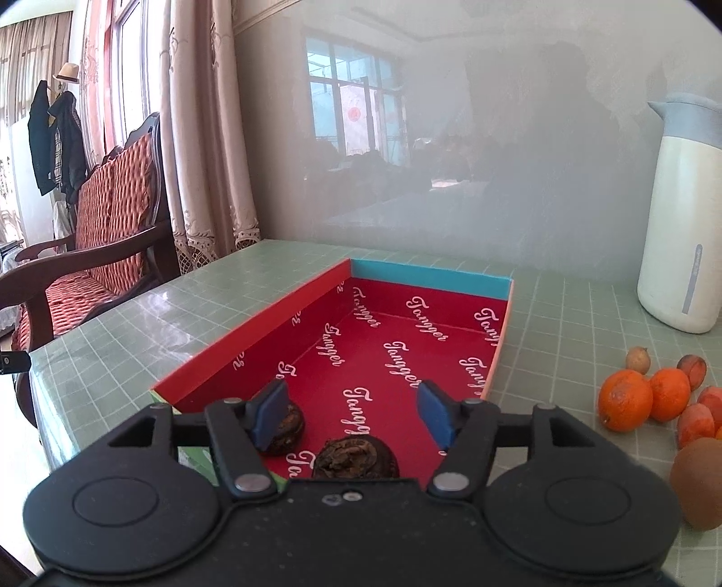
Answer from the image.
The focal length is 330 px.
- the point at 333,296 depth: 330 millimeters
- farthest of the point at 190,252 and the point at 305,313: the point at 190,252
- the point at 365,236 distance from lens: 616 millimeters
